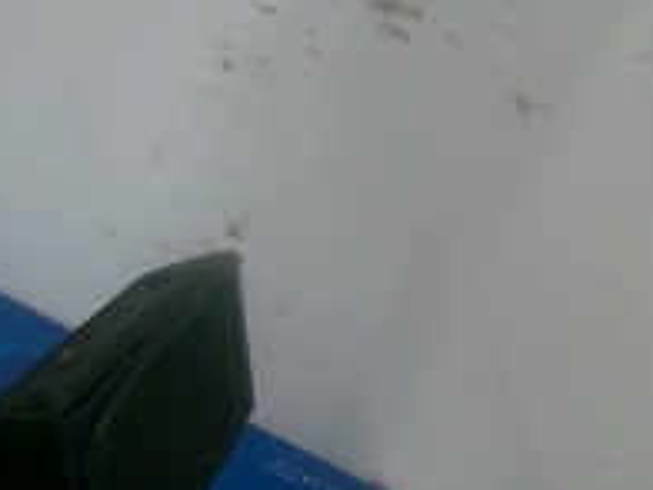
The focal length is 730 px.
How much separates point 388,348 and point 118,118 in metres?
0.164

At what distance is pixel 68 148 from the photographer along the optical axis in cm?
36.5

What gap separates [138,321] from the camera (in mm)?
84

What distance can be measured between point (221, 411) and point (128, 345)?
0.85 inches

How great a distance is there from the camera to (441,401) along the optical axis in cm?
32.7

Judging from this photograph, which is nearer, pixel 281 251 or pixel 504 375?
pixel 504 375

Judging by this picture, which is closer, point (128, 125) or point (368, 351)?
point (368, 351)

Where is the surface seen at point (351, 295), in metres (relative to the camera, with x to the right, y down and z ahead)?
(0.012, 0.023, 0.336)

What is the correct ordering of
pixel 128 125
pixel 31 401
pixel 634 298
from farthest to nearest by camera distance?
pixel 128 125, pixel 634 298, pixel 31 401

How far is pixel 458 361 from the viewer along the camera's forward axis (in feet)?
1.067

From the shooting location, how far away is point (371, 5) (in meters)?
0.333

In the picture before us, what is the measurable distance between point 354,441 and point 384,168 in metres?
0.125

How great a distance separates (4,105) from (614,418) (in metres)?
0.317

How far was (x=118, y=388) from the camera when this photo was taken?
0.240ft

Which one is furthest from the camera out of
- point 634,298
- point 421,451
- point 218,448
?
point 421,451

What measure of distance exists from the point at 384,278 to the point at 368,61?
0.099m

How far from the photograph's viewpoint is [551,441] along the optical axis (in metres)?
0.316

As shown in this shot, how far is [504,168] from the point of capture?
1.051 feet

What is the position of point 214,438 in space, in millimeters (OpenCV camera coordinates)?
(-13, 24, 95)

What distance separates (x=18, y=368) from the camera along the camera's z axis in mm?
301

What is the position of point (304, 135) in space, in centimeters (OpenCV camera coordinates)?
(-0.9, -5.0, 34.0)

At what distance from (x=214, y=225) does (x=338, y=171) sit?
62mm

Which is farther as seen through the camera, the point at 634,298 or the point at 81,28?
the point at 81,28
